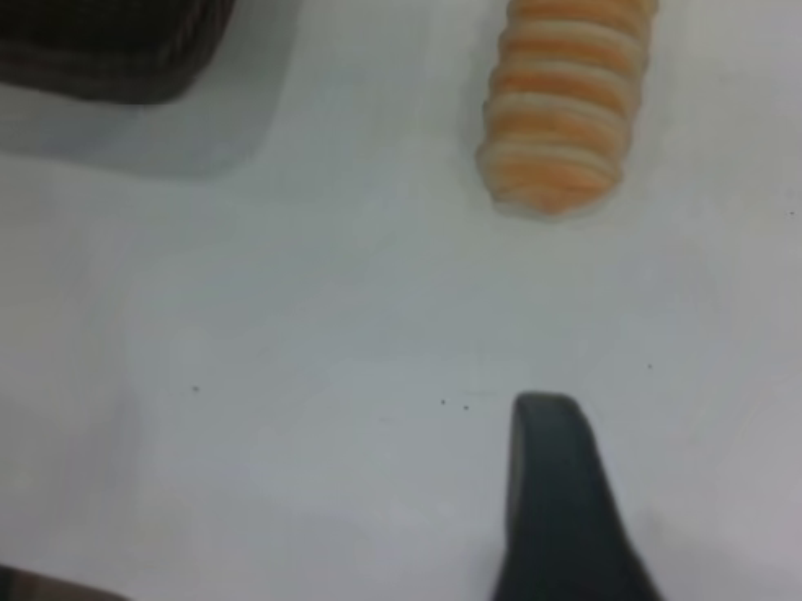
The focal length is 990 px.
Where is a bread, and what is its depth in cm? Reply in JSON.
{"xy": [561, 106], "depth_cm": 40.4}
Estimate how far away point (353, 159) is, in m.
0.452
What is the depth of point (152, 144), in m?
0.463
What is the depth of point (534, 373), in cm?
41.4
